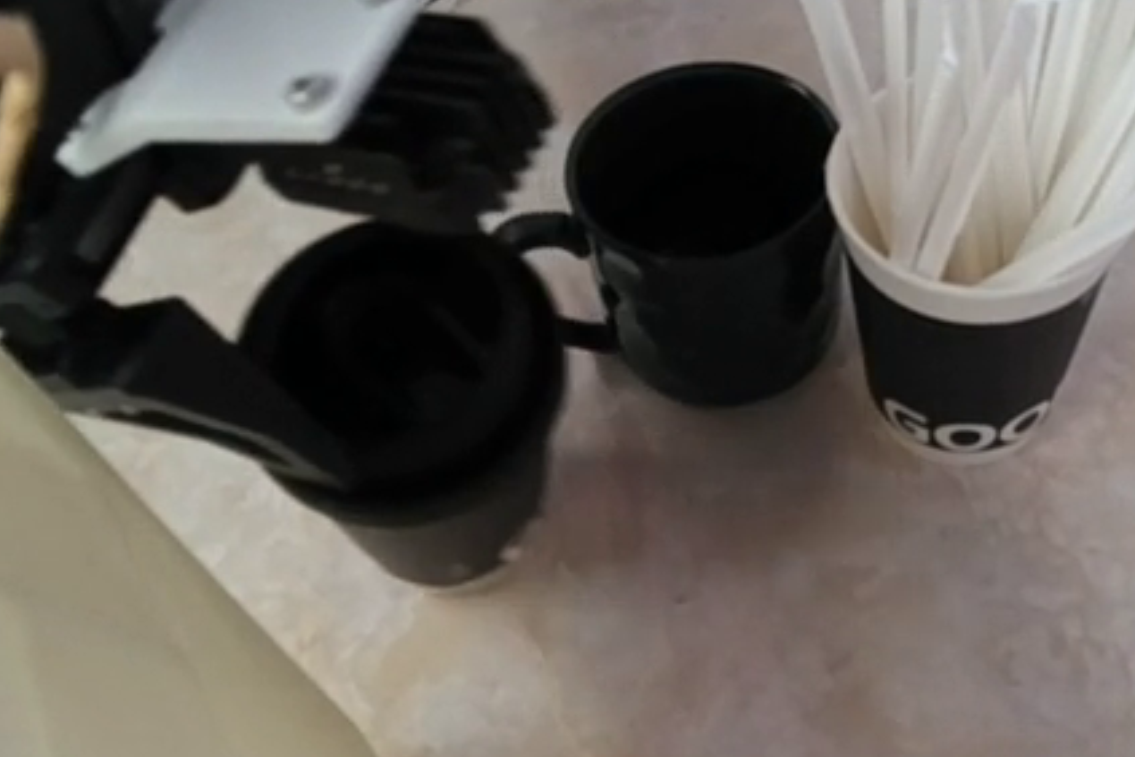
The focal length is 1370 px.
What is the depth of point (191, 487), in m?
0.476
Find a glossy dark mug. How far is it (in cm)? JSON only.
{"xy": [698, 218], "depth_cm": 49.2}
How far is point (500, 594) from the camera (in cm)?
44.5
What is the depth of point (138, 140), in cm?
24.1
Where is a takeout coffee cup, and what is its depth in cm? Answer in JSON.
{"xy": [967, 366], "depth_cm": 39.8}
